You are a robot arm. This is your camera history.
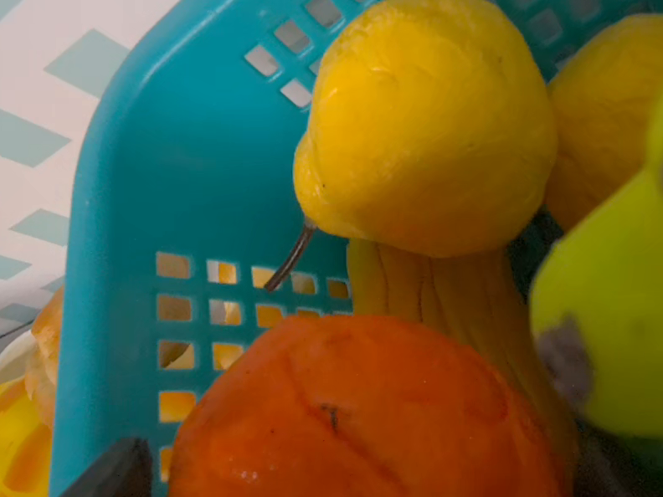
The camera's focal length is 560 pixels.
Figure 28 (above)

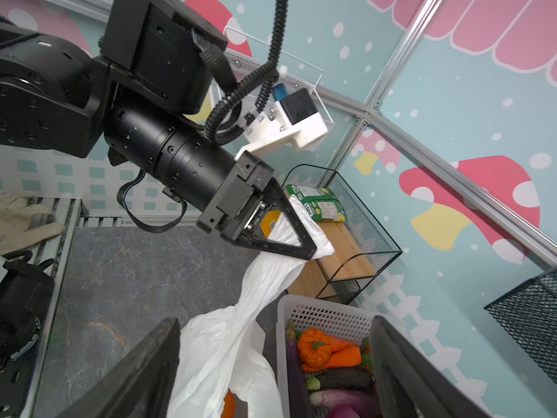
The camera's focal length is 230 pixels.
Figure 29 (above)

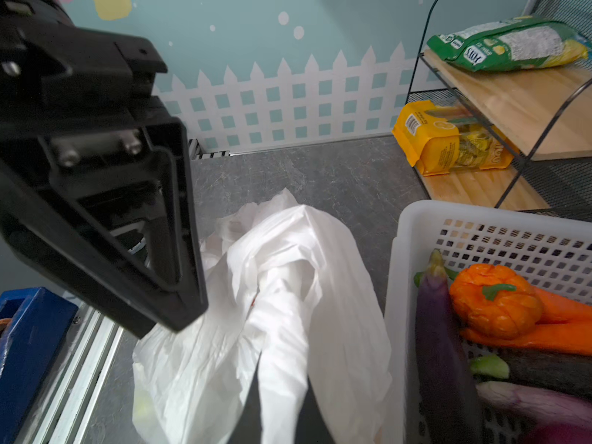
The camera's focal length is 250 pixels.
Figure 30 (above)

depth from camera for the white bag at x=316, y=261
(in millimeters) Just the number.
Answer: 105
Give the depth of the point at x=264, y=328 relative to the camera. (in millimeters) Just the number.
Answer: 83
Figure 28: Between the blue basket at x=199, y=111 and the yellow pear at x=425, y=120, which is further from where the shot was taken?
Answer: blue basket
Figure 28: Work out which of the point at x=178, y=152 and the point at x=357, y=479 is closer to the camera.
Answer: point at x=357, y=479
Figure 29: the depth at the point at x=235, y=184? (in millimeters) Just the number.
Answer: 175
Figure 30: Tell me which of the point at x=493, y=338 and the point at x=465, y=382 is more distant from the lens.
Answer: point at x=493, y=338
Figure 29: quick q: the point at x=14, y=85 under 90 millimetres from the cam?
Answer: no
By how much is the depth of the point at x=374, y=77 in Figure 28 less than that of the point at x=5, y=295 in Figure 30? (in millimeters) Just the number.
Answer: 201
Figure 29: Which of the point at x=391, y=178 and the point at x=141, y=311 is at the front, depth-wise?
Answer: point at x=141, y=311
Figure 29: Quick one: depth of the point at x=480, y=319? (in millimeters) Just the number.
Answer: 517
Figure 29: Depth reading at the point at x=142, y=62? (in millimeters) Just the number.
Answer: 159
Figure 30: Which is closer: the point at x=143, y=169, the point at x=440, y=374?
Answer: point at x=143, y=169
